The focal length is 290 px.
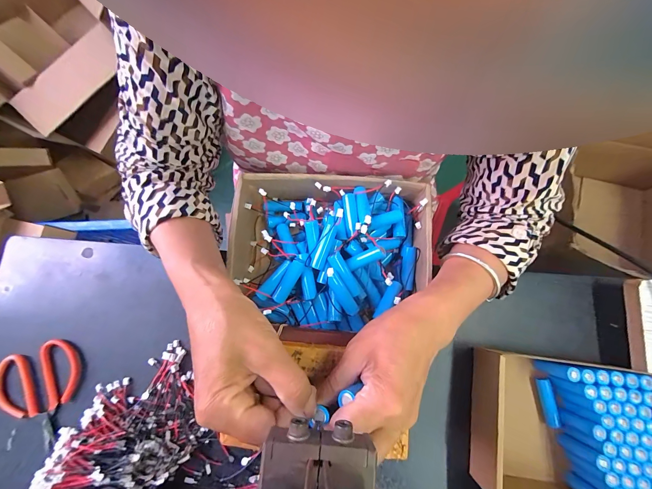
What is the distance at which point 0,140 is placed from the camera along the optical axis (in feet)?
2.564

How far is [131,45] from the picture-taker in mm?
206

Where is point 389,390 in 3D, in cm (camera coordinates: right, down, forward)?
(4.0, 9.3, 18.1)

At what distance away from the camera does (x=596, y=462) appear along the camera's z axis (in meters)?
0.269

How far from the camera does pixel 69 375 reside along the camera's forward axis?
32.0cm

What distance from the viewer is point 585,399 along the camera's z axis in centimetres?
28.0

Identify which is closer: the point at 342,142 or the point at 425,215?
the point at 342,142

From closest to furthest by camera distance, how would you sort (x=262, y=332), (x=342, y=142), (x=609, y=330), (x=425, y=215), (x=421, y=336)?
(x=262, y=332), (x=421, y=336), (x=342, y=142), (x=425, y=215), (x=609, y=330)

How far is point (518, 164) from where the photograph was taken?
0.836ft

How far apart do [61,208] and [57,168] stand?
0.130m

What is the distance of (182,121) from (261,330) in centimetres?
20.0

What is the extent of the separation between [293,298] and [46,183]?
93.1cm

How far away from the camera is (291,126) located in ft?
0.883

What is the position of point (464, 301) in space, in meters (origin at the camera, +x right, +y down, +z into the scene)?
(0.120, 0.049, 0.248)

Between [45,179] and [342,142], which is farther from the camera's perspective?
[45,179]

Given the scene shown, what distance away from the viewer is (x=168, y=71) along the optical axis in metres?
0.221

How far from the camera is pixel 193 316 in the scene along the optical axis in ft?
0.604

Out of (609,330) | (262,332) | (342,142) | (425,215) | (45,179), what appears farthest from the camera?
(45,179)

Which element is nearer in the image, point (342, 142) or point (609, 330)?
point (342, 142)

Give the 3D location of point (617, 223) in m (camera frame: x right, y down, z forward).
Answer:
(0.656, -0.047, 0.642)

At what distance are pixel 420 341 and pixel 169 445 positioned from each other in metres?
0.293

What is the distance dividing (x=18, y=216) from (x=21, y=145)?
0.251 m

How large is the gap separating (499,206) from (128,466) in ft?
1.500
